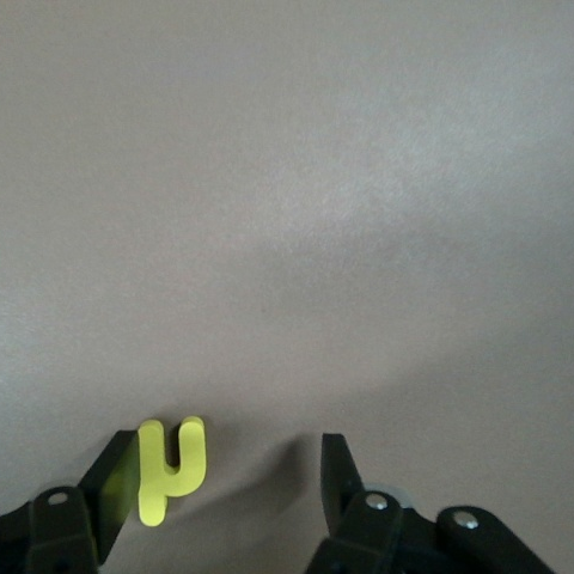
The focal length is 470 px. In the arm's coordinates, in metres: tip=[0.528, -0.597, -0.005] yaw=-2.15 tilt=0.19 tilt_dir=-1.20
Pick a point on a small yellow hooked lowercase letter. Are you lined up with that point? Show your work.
Small yellow hooked lowercase letter: at (153, 476)
Going straight down, the gripper lands at: (229, 467)
Gap right in the image ≈ -0.025 m
Gap up in the image ≈ 0.000 m
Image right, in the arm's axes = (cos(yaw), sin(yaw)) = (cos(-2.15), sin(-2.15)) = (-0.547, -0.837)
Image up, in the arm's axes = (-sin(yaw), cos(yaw)) = (0.837, -0.547)
Move = gap right · image right + gap up · image up = -0.025 · (-0.547, -0.837) + 0.000 · (0.837, -0.547) = (0.014, 0.021) m
Goal = tip + move = (0.528, -0.597) + (0.014, 0.021) = (0.542, -0.576) m
Length of the move = √(0.014² + 0.021²) = 0.025 m
Lined up (within 0.02 m)? 0.025 ≥ 0.02, so no
